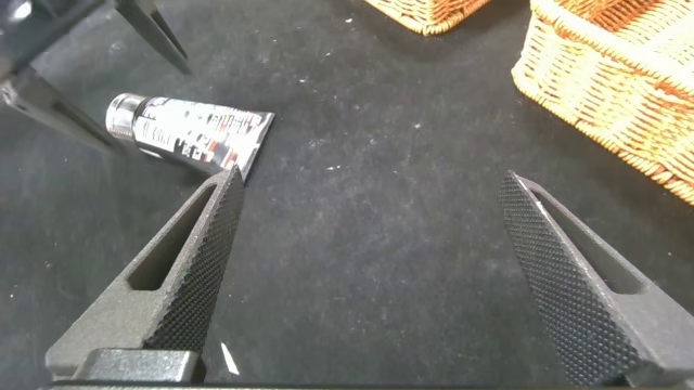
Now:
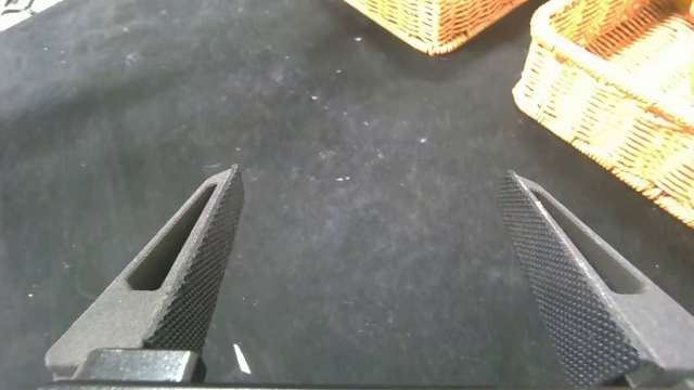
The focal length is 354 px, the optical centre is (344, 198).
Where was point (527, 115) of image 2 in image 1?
[527, 96]
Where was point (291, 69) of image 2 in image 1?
[278, 52]
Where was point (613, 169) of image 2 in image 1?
[619, 152]
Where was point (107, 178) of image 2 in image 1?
[90, 172]
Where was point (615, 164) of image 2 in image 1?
[622, 146]
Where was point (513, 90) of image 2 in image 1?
[512, 70]
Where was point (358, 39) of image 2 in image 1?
[349, 20]
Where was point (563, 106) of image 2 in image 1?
[566, 86]
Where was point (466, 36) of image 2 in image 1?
[463, 13]
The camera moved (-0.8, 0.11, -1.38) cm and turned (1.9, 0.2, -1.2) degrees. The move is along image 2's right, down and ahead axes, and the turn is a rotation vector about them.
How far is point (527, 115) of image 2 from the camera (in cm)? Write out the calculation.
In image 1: (527, 96)
Lens distortion: small
Without the rotation = (527, 96) rotated by (-1.9, -0.2, 1.2) degrees = (526, 113)
Parallax in y = 113 - 115 = -2 px, too small to triangulate
Estimated depth ~ 28.1 cm
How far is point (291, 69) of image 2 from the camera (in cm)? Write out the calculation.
In image 1: (278, 52)
Lens distortion: small
Without the rotation = (278, 52) rotated by (-1.9, -0.2, 1.2) degrees = (281, 64)
Parallax in x = 281 - 291 = -10 px
Pixels from centre = 281 - 344 = -63 px
Depth = (focal length * move right - pixels from centre * move ahead) / parallax = (354 * (-0.8) - (-63) * (-1.38)) / (-10) = (-283.2 - 86.94) / (-10) = -370.14 / (-10) = 37.0 cm
